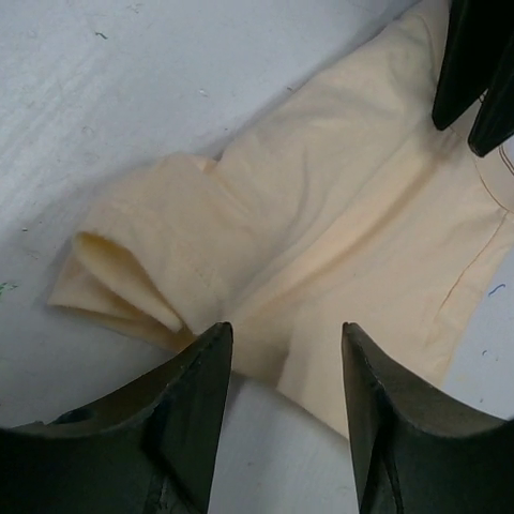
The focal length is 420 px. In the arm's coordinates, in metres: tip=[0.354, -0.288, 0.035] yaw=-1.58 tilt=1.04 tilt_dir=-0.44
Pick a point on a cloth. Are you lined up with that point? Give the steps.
Cloth: at (345, 211)
Spot straight below the gripper: (254, 324)
Error right in the image ~ 0.048 m
Error up in the image ~ 0.050 m
Image right, in the arm's axes = (cos(yaw), sin(yaw)) = (cos(-1.58), sin(-1.58)) = (-0.009, -1.000)
Image up, in the arm's axes = (-sin(yaw), cos(yaw)) = (1.000, -0.009)
Move = error right * image right + error up * image up = 0.048 * (-0.009, -1.000) + 0.050 * (1.000, -0.009) = (0.050, -0.048) m
Goal = tip + move = (0.354, -0.288) + (0.050, -0.048) = (0.404, -0.336) m
Distance to move = sqrt(0.050**2 + (-0.048)**2) = 0.069 m
Lined up (within 0.02 m)? 0.069 >= 0.02, so no
